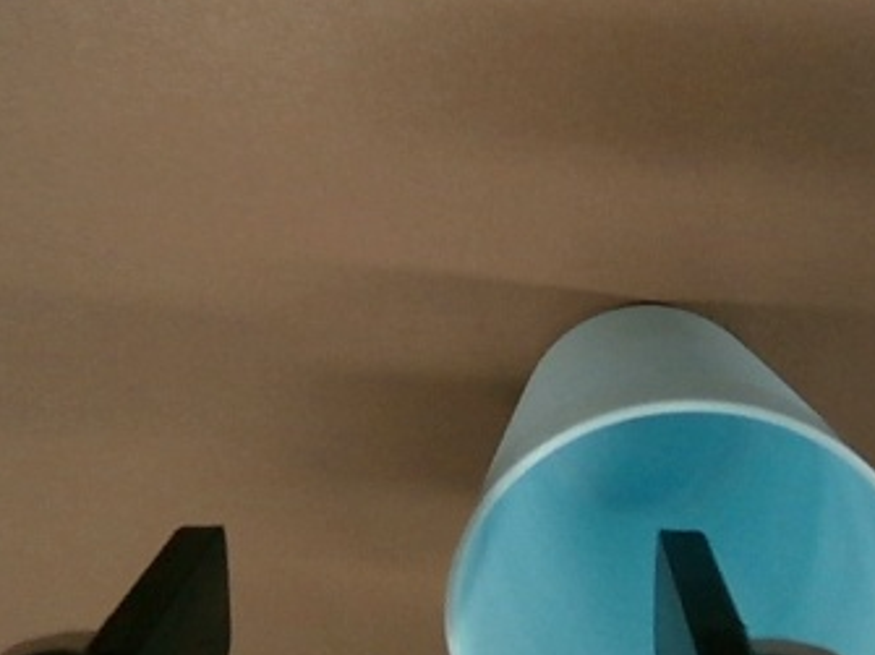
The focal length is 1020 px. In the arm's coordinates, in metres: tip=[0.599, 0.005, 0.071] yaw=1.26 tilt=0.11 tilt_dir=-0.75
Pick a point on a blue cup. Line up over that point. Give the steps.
Blue cup: at (745, 471)
Where the gripper would land: (438, 610)
Offset right in the picture ≈ 0.062 m
Offset up in the picture ≈ -0.007 m (measured parallel to the ground, though from here the point appears above the landing spot)
Picture right, in the arm's axes = (cos(yaw), sin(yaw)) = (cos(1.26), sin(1.26)) = (0.306, 0.952)
Picture up, in the arm's axes = (-sin(yaw), cos(yaw)) = (-0.952, 0.306)
Move = offset right * picture right + offset up * picture up = 0.062 * (0.306, 0.952) + (-0.007) * (-0.952, 0.306) = (0.026, 0.057) m
Target = tip + move = (0.599, 0.005) + (0.026, 0.057) = (0.625, 0.062) m
Length of the move = sqrt(0.026^2 + 0.057^2) = 0.063 m
Already lined up (within 0.02 m)? 0.063 >= 0.02, so no
